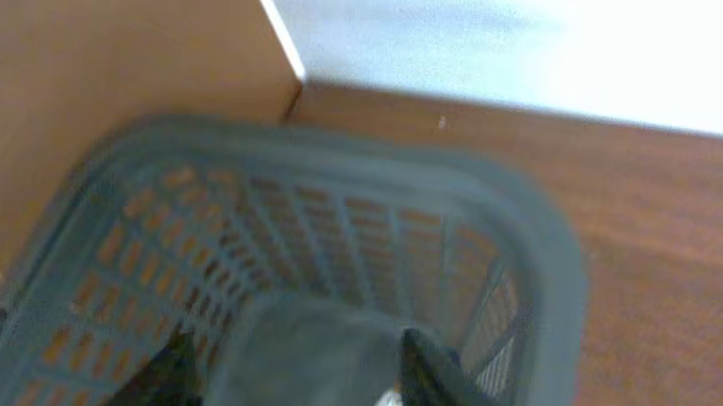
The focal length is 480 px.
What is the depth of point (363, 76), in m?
0.658
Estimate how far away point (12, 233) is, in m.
0.375
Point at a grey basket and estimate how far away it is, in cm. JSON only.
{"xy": [215, 211], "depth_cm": 39.1}
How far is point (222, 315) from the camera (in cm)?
48.0
